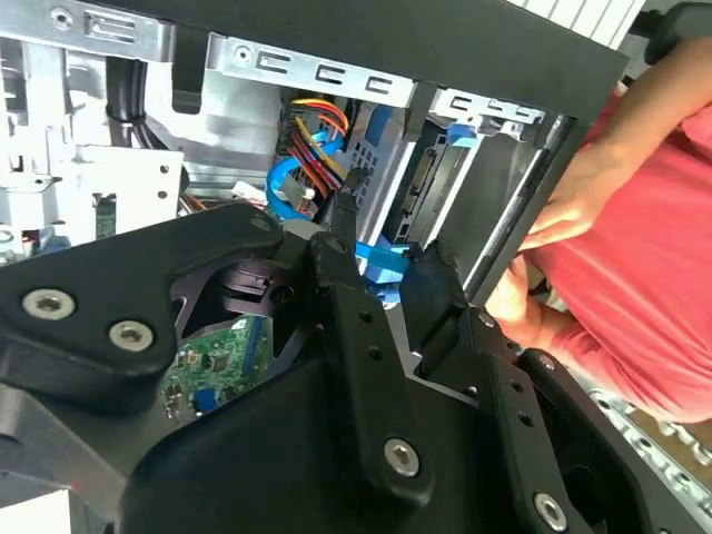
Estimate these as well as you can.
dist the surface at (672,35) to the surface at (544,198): 0.556 m
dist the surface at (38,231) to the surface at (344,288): 0.118 m
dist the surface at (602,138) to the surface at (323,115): 0.460 m
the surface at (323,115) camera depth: 0.242 m
